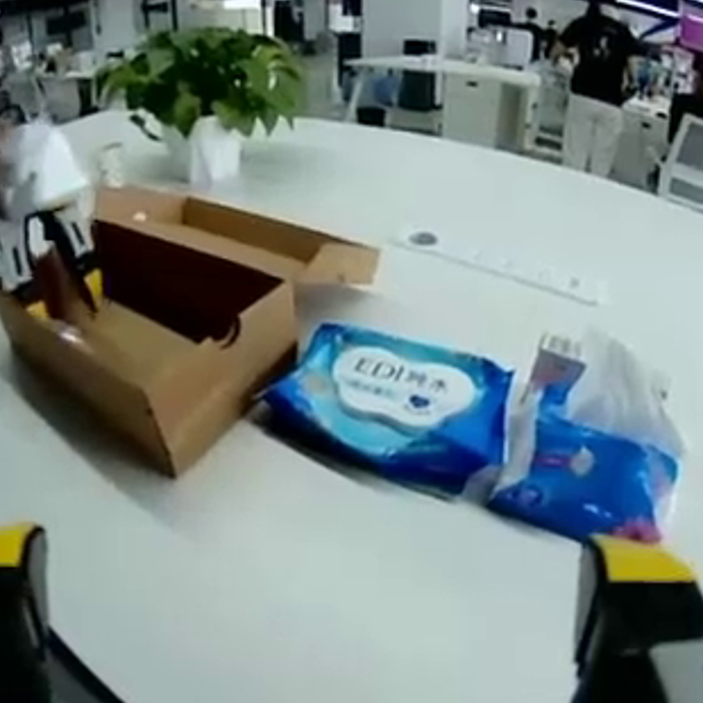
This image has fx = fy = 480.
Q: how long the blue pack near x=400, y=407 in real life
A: Looks like 0.168 m.
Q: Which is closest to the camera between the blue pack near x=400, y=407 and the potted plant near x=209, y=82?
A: The closer one is the blue pack.
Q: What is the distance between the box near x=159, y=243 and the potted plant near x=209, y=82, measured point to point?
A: I'd say 0.422 m.
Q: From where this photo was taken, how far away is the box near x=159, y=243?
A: About 0.454 m from the camera.
